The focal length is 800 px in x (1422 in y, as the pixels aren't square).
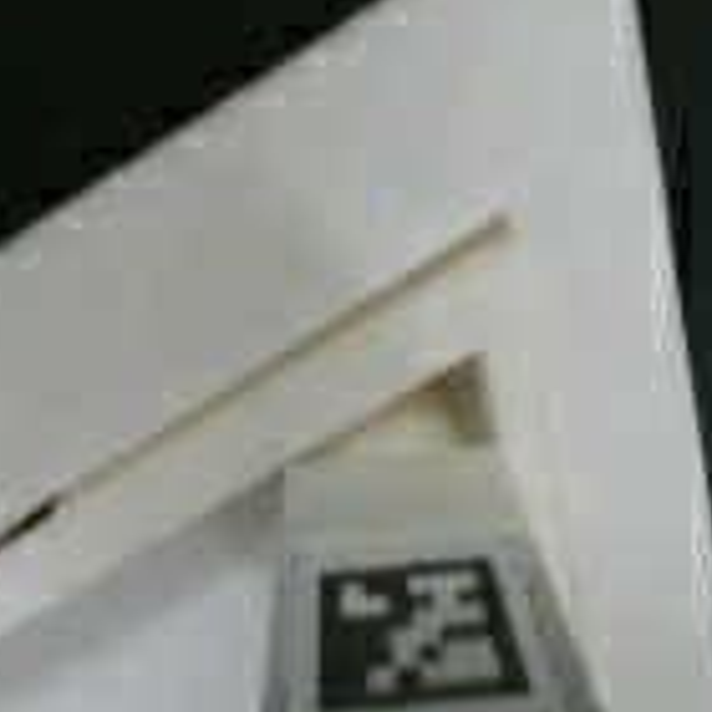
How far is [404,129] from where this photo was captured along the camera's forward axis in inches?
4.20

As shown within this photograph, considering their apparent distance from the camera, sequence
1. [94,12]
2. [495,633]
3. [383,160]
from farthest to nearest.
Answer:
[94,12] → [383,160] → [495,633]

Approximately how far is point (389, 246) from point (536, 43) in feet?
0.080

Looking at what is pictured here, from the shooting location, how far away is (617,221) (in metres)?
0.109

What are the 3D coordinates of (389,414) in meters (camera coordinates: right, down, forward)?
(0.005, 0.005, 0.119)

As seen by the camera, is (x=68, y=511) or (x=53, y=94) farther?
(x=53, y=94)

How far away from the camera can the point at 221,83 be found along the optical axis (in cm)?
13.3

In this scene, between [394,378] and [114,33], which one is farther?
[114,33]

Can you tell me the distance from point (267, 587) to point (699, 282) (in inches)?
3.20

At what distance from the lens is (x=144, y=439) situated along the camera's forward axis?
0.365ft

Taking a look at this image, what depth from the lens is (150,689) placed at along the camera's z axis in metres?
0.144

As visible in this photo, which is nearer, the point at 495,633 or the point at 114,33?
the point at 495,633

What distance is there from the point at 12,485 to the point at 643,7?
0.345 ft

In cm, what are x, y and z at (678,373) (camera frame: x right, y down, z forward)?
(4.5, 0.1, 11.2)

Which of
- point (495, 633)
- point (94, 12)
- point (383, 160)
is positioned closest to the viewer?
point (495, 633)

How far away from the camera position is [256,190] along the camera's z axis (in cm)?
10.7

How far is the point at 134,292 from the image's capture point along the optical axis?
0.108m

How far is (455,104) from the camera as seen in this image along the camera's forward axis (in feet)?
0.349

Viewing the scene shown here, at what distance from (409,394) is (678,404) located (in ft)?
0.126

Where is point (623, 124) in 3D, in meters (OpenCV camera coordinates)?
(0.036, -0.017, 0.107)

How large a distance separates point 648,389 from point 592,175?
0.019m

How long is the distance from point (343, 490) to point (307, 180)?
24mm

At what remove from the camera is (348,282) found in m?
0.109
